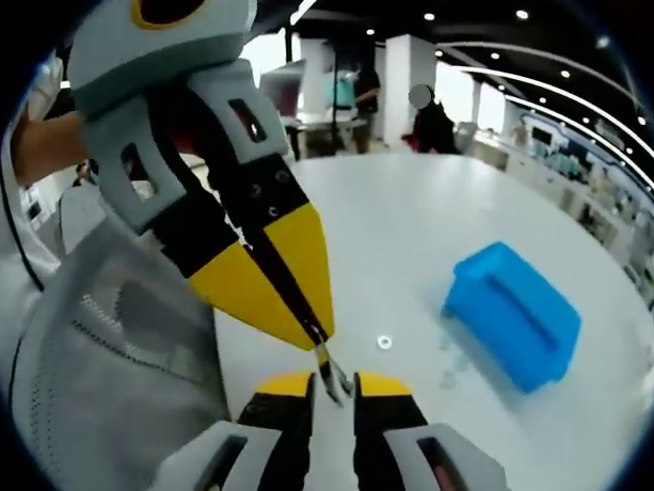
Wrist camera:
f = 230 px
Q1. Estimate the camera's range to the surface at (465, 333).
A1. About 7.7 in

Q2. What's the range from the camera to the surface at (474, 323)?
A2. About 7.5 in

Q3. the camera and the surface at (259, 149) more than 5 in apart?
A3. No

